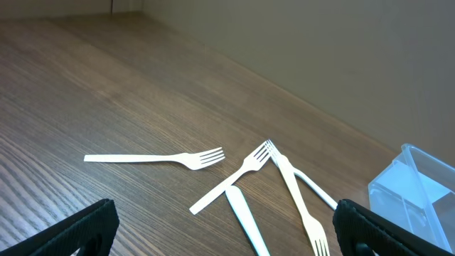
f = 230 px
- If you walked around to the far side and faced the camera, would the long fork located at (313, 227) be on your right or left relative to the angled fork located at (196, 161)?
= left
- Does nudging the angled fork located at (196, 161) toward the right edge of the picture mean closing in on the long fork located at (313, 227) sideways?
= yes
